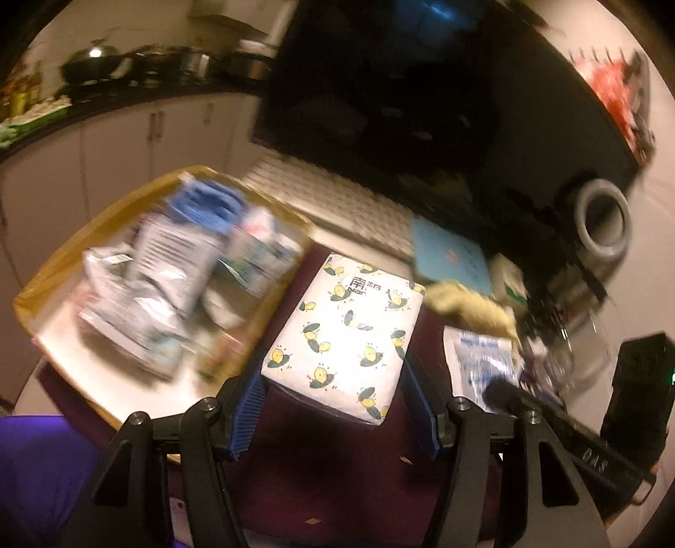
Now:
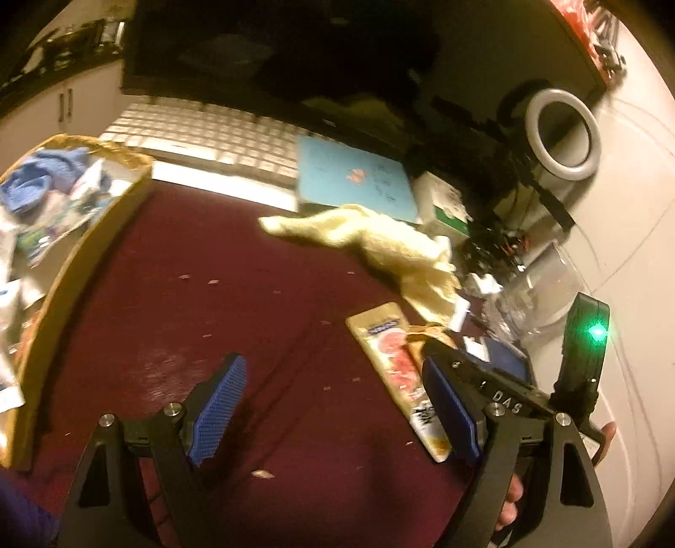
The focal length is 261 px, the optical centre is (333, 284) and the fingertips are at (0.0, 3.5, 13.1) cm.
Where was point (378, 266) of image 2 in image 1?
[468, 329]
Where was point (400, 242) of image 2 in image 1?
[485, 313]
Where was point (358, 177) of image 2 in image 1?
[453, 257]
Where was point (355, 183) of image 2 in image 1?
[451, 262]
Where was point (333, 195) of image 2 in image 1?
[438, 272]
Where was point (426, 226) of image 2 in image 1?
[498, 300]
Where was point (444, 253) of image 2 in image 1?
[512, 323]
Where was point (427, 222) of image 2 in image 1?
[499, 297]
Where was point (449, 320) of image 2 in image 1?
[512, 372]
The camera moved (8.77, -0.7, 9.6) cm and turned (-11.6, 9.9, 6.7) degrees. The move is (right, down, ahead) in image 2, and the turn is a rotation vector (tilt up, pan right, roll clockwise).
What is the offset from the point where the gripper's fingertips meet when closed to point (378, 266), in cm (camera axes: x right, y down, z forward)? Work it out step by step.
Same point in image 1: (468, 329)
Lens distortion: too large to triangulate
Depth by eye ≈ 27.1 cm
Right of the camera = (x − centre x) × depth ÷ focal length = (378 − 333) × 27.1 ÷ 261 = 4.7 cm
Down from the camera = (y − centre y) × depth ÷ focal length = (266 − 284) × 27.1 ÷ 261 = -1.9 cm
Offset = (right, down, depth) − fingertips = (4.7, -1.9, 27.1) − (0.0, 3.5, 13.1) = (4.7, -5.4, 14.0) cm
Would closing now pinch that exact spot? no
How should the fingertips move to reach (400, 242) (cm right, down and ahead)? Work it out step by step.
Same point in image 1: (485, 313)
Lens distortion: too large to triangulate
Depth by eye ≈ 24.7 cm
Right of the camera ≈ 6.5 cm
Down from the camera ≈ -4.1 cm
Offset = (right, down, depth) − fingertips = (6.5, -4.1, 24.7) − (0.0, 3.5, 13.1) = (6.5, -7.6, 11.6) cm
Would closing now pinch that exact spot? no
